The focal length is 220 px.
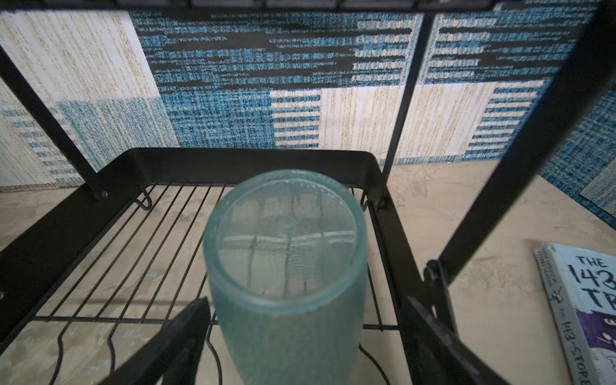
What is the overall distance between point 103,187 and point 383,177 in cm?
27.8

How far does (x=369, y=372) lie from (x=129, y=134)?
0.39 m

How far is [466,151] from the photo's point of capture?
372 millimetres

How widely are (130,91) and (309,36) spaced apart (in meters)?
0.24

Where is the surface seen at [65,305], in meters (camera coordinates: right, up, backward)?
(-0.215, -0.097, -0.195)

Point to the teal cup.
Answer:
(286,266)

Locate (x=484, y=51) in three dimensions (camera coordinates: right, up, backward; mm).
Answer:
(236, 170, -283)

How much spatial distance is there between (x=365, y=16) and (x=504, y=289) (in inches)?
11.93

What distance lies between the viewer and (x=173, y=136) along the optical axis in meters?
0.32

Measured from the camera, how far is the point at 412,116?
1.078 feet

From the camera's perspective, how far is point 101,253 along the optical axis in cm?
22.6

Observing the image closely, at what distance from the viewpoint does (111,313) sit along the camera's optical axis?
18.9cm

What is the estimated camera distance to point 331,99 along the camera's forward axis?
0.31 metres

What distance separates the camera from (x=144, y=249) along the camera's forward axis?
0.23 metres

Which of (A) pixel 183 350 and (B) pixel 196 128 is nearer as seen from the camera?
(A) pixel 183 350

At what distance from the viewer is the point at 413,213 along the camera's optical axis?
0.888 ft

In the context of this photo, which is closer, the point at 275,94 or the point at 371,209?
the point at 371,209

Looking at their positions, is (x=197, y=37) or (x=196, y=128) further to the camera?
(x=196, y=128)
